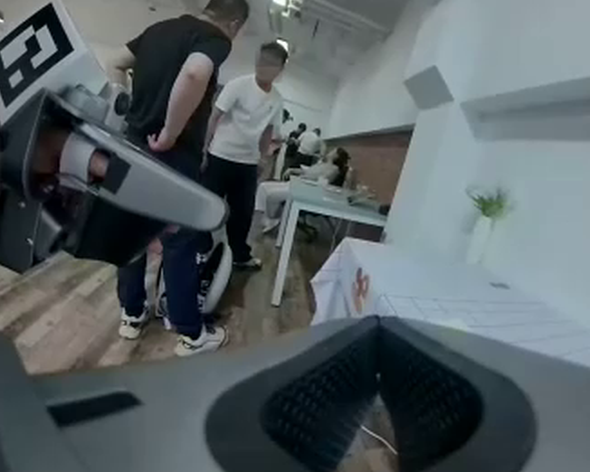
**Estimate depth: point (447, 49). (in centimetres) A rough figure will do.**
Around 98 centimetres

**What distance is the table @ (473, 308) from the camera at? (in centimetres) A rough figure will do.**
Around 59 centimetres

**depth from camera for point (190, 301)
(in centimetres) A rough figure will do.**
Around 127 centimetres

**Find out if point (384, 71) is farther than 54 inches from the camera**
Yes

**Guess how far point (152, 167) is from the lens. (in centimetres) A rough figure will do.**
Around 17 centimetres

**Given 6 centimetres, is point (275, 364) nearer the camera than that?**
No

